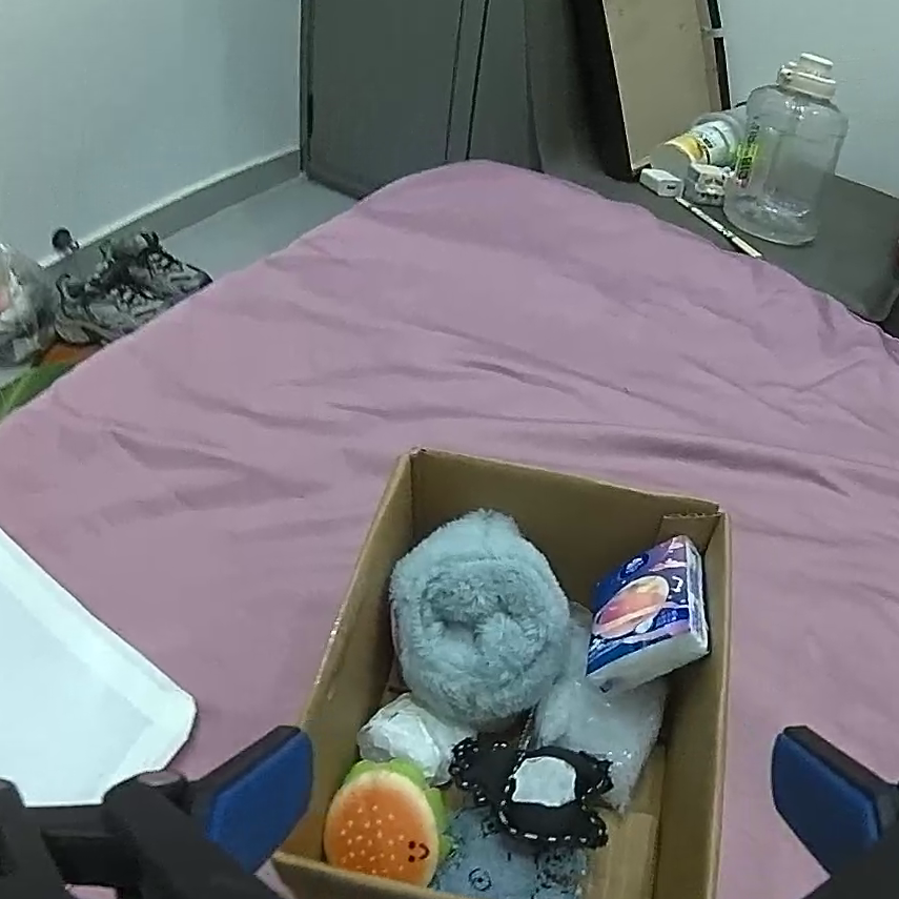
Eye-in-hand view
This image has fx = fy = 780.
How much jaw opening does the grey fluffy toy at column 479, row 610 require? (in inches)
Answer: Looks like 2.9 in.
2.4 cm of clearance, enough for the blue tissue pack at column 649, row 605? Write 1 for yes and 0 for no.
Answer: 0
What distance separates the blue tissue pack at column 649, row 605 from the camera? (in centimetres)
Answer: Roughly 32.6 cm.
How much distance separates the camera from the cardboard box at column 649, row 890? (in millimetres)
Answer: 314 mm or so.
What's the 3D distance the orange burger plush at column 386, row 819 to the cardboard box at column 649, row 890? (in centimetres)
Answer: ~11.8 cm
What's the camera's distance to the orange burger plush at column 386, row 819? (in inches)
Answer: Looks like 11.3 in.
